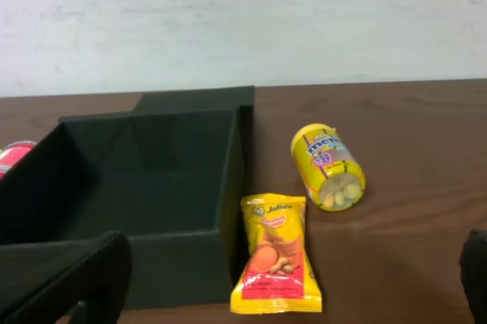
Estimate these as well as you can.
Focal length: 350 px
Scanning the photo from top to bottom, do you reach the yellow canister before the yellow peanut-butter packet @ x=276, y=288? yes
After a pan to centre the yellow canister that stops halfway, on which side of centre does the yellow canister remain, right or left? right
